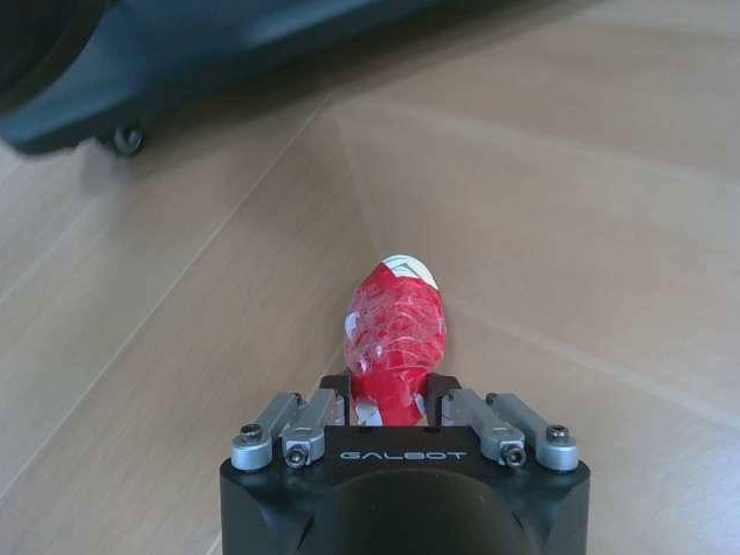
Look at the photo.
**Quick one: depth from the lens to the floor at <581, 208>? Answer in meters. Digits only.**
0.289

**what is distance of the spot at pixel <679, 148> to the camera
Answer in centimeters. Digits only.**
29.4

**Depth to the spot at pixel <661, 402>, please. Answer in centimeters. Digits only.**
22.4

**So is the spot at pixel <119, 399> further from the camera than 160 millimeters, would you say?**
Yep.

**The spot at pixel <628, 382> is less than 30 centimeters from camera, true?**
Yep.

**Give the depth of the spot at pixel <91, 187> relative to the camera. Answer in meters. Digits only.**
0.416

